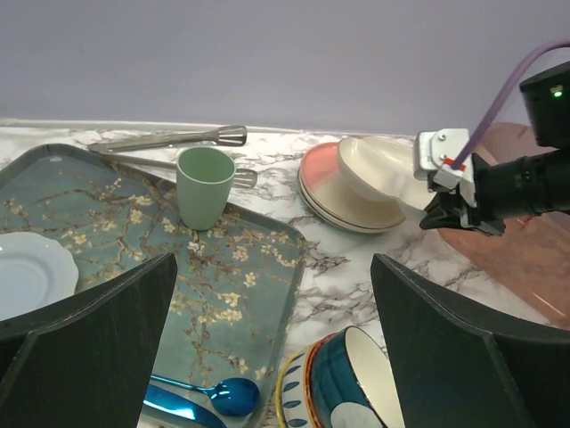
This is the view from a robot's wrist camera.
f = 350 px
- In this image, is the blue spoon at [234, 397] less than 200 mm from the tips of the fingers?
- no
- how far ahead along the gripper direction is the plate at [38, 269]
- about 134 mm
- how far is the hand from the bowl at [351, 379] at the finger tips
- about 183 mm
